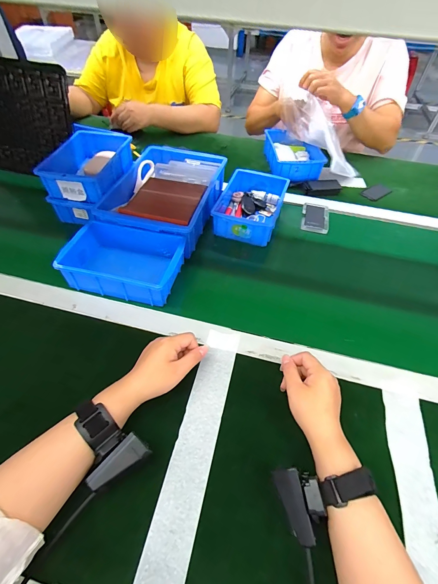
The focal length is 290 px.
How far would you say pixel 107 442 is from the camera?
338 mm

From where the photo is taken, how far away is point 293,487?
0.310 m

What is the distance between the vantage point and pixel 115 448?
334 mm

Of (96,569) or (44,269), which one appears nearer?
(96,569)

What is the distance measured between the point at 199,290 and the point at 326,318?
0.866 ft

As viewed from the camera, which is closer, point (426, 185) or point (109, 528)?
point (109, 528)

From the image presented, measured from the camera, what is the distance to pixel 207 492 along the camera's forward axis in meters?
0.342

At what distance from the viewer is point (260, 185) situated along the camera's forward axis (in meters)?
0.712

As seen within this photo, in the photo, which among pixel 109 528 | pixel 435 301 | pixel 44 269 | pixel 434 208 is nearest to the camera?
pixel 109 528

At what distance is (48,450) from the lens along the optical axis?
319mm

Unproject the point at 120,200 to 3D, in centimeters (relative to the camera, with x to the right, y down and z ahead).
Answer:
(-21.7, -20.2, 63.3)

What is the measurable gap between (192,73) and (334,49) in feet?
1.446

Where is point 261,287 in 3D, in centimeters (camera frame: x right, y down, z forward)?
(9.0, -0.9, 60.0)

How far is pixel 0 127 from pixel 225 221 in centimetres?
62.2

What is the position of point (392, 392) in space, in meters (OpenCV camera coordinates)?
(0.256, 0.149, 0.424)

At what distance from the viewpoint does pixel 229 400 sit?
408mm

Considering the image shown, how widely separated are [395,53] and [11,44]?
101.5 cm

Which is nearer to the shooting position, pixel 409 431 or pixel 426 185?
pixel 409 431

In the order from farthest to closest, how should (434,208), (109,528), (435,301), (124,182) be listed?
(434,208) > (124,182) > (435,301) > (109,528)

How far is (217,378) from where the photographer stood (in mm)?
428

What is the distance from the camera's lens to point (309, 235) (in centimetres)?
64.0

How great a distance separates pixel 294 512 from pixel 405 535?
0.468ft

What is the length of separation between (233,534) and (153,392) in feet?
0.595
